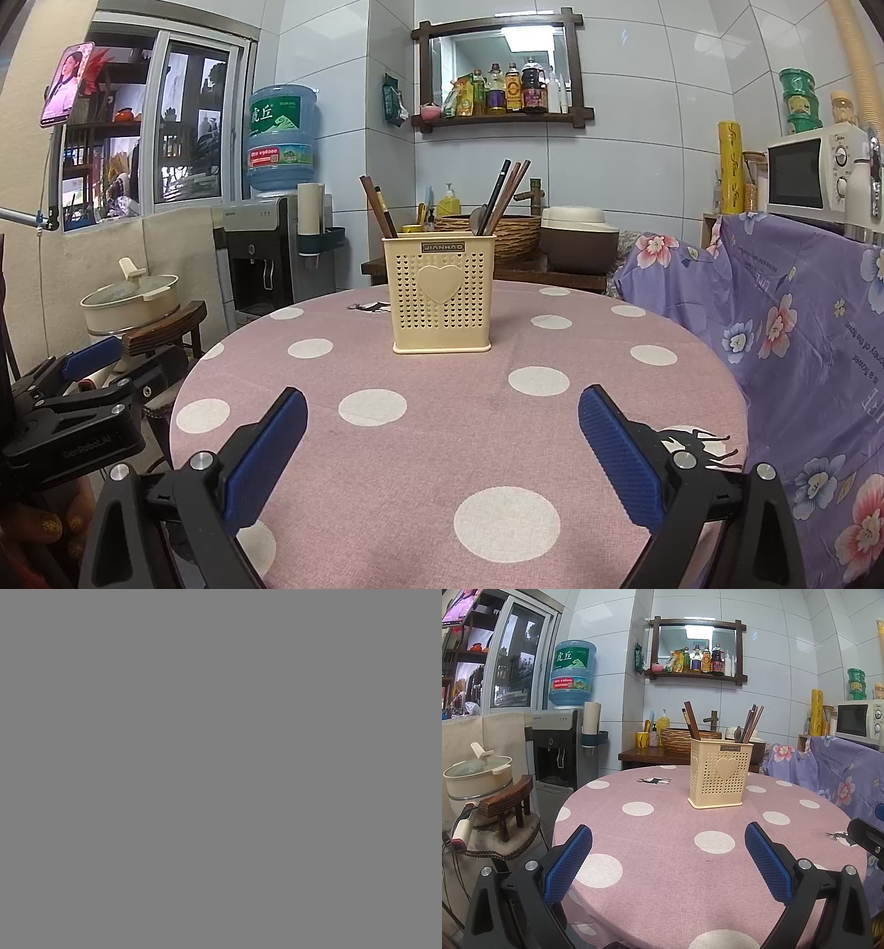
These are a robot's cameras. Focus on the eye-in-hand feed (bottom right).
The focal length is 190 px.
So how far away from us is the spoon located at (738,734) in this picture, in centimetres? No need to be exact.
45 cm
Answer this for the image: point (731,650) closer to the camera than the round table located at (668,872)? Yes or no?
no
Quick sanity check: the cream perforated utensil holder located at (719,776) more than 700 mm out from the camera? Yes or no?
no
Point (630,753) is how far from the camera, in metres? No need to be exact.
1.11 m
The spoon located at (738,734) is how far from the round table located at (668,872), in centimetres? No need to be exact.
36 cm
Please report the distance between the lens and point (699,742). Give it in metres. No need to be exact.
0.39 m
